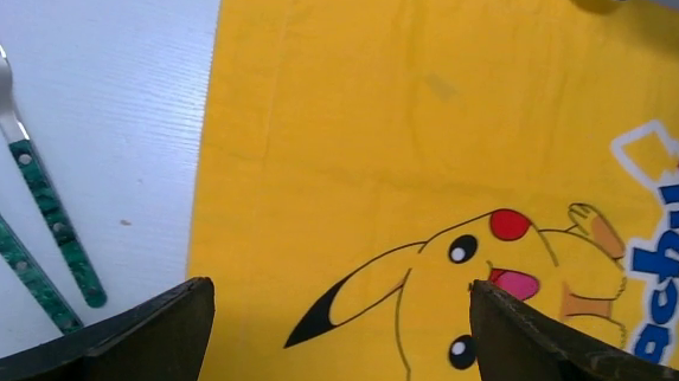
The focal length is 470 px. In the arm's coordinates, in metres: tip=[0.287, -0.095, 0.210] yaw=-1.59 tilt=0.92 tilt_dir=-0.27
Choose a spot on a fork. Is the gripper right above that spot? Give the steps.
Fork: at (87, 271)
Where the gripper would land: (266, 258)
Gap right in the picture: about -0.117 m
Gap up in the picture: about -0.007 m
Picture right, in the arm's axes = (cos(yaw), sin(yaw)) = (cos(-1.59), sin(-1.59)) = (-0.019, -1.000)
Picture up, in the arm's axes = (-sin(yaw), cos(yaw)) = (1.000, -0.019)
Move = gap right * picture right + gap up * picture up = -0.117 * (-0.019, -1.000) + (-0.007) * (1.000, -0.019) = (-0.005, 0.117) m
Target = tip + move = (0.287, -0.095) + (-0.005, 0.117) = (0.282, 0.022) m
Distance to move = sqrt((-0.005)^2 + 0.117^2) = 0.117 m
Lined up (within 0.02 m)? 0.117 >= 0.02, so no
